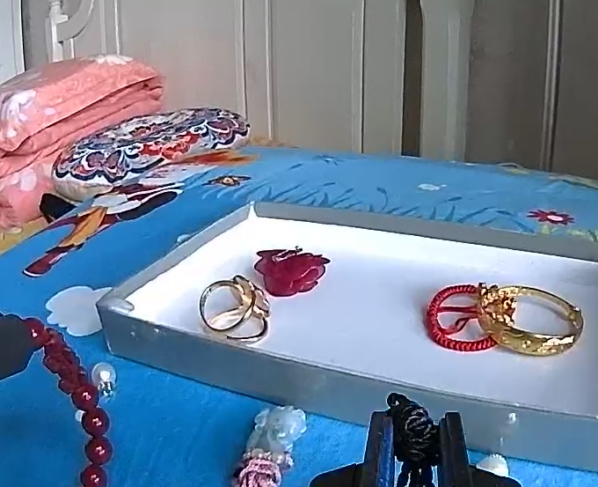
- point (20, 225) depth: 108.7 cm
- lens-to-point (99, 213) distance: 53.7 cm
- point (65, 220) vs point (29, 233) farther: point (29, 233)
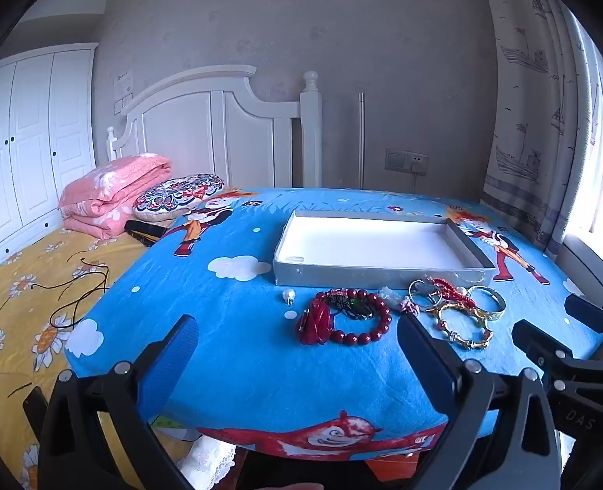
- point (284, 339) depth: 21.0 cm
- lens-to-point (216, 106) distance: 93.7 cm
- point (145, 327) vs point (258, 151) farther: point (258, 151)
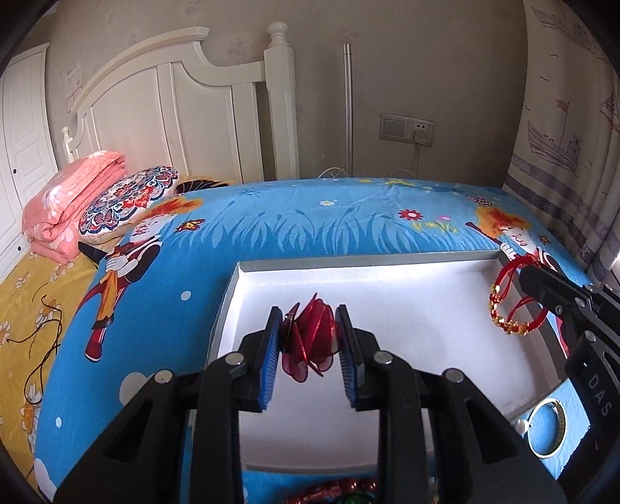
- point (133, 339) depth: 18.1 cm
- lens-to-point (189, 401) distance: 6.3 cm
- point (119, 156) vs point (357, 194) farther: point (119, 156)
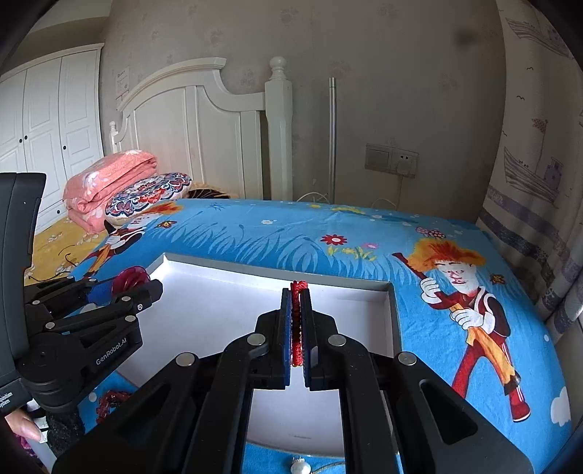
- point (245, 101) depth: 70.4 cm
- lens-to-point (145, 248) distance: 34.1 cm
- point (415, 253) vs point (402, 223) farther: point (402, 223)
